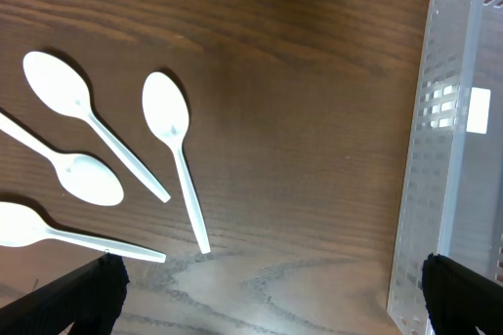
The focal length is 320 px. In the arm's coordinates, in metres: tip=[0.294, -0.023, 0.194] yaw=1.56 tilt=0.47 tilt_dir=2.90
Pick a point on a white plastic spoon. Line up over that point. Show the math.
White plastic spoon: pixel (89, 180)
Spot straight below the gripper: (244, 196)
Error right in the image: about -0.139 m
Error up in the image: about 0.015 m
Image right, in the arm's axes = (cos(yaw), sin(yaw)) = (cos(1.56), sin(1.56)) = (0.011, 1.000)
Image up, in the arm's axes = (-sin(yaw), cos(yaw)) = (-1.000, 0.011)
Move = error right * image right + error up * image up = -0.139 * (0.011, 1.000) + 0.015 * (-1.000, 0.011) = (-0.017, -0.139) m
Target = tip + move = (0.294, -0.023) + (-0.017, -0.139) = (0.277, -0.162) m
Distance to move = sqrt((-0.017)^2 + (-0.139)^2) = 0.140 m
Lined up to begin with (within 0.02 m)? 0.140 >= 0.02, so no
